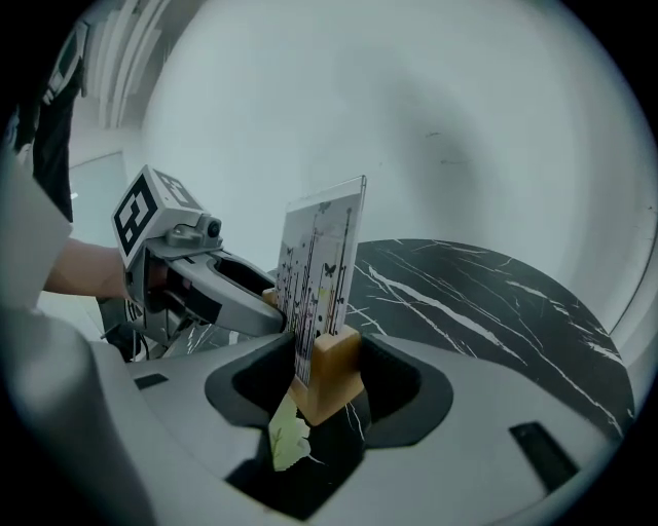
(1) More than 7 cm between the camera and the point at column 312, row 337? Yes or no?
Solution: yes
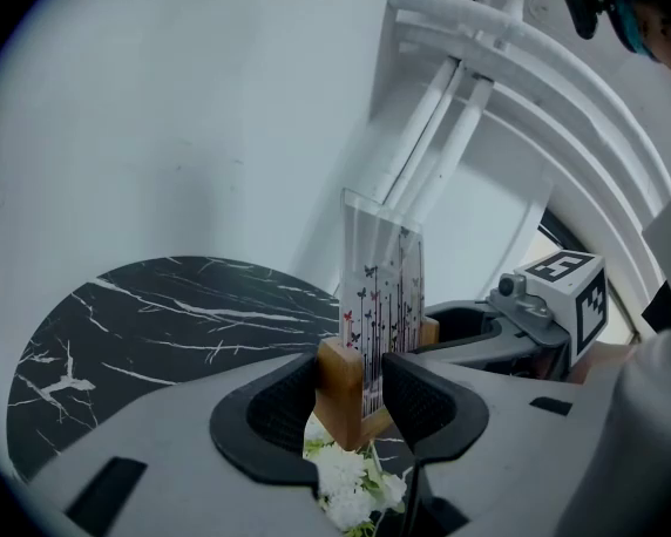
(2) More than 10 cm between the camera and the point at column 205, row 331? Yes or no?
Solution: yes
